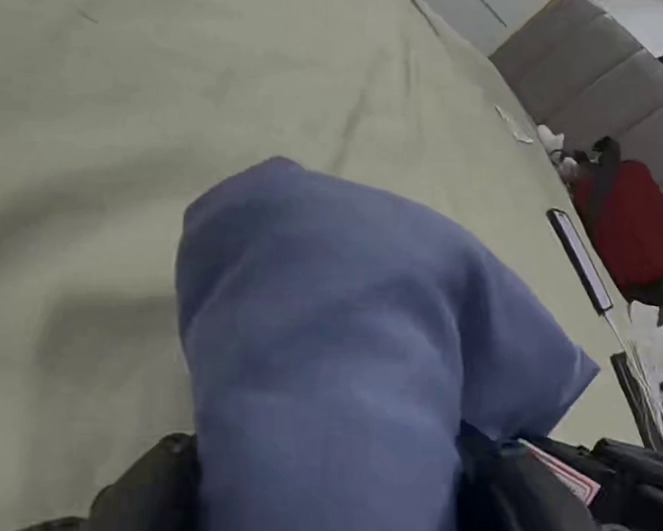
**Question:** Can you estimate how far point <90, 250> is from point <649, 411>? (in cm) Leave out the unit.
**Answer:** 60.4

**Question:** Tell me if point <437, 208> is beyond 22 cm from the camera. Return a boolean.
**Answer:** True

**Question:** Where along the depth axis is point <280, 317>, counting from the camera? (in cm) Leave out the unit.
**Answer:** 9.0

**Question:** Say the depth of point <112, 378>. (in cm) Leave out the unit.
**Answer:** 10.1

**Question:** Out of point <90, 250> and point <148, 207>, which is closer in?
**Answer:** point <90, 250>

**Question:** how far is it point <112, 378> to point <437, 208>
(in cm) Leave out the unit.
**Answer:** 24.5

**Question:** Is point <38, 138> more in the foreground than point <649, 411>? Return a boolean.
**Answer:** True

